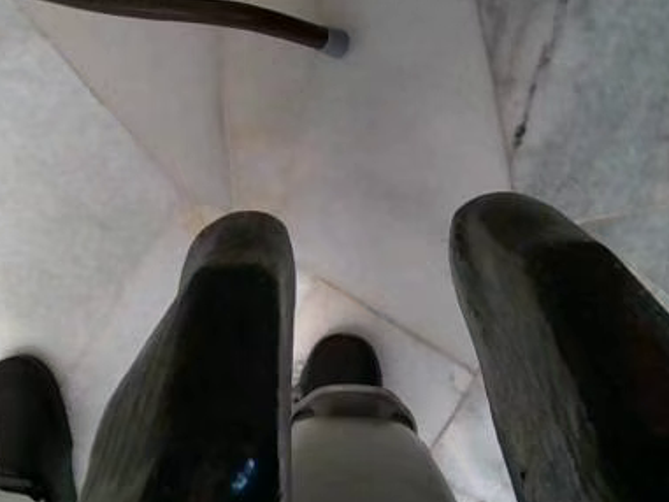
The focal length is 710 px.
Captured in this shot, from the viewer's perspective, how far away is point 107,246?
0.651 metres

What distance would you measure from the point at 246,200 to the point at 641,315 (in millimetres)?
595

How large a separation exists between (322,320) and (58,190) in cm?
27.6

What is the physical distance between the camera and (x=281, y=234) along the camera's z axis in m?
0.100

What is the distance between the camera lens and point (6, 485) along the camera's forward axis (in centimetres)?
52.7

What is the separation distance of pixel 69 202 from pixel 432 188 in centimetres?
33.9

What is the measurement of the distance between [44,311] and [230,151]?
229 millimetres

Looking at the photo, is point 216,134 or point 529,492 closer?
point 529,492

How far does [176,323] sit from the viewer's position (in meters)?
0.075

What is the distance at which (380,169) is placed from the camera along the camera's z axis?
25.74 inches

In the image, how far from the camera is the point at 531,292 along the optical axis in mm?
76

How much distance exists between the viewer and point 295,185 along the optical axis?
653 mm

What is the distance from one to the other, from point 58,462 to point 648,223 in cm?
56.7

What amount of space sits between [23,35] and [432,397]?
0.513m

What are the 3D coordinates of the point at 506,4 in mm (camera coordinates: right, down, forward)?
(159, -229, 660)

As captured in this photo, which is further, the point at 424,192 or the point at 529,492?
the point at 424,192

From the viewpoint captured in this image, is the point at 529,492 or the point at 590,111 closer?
the point at 529,492

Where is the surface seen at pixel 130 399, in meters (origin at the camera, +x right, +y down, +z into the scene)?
(-0.020, 0.014, 0.068)

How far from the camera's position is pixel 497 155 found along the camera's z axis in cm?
65.4

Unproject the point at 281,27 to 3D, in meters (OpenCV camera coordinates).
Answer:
(-0.045, -0.190, 0.595)

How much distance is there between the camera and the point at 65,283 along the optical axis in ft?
2.133
